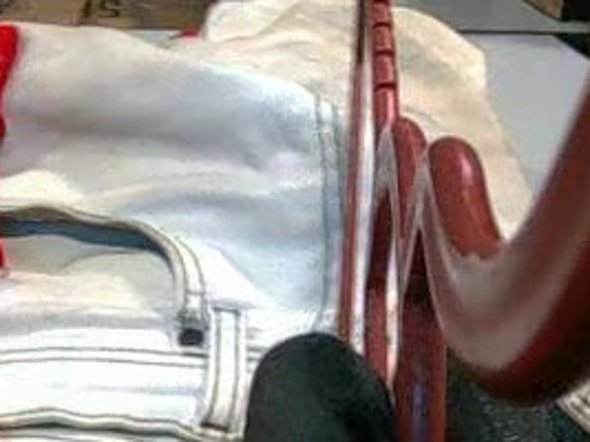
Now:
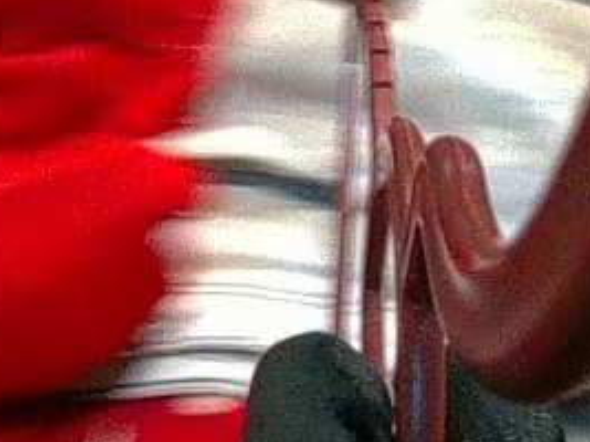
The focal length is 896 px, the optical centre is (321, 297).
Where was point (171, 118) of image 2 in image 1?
out of view
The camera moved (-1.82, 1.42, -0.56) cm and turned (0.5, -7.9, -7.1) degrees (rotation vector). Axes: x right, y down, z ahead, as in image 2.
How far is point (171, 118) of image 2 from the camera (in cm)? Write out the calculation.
In image 1: out of view, so can't triangulate
Depth ≈ 36.4 cm
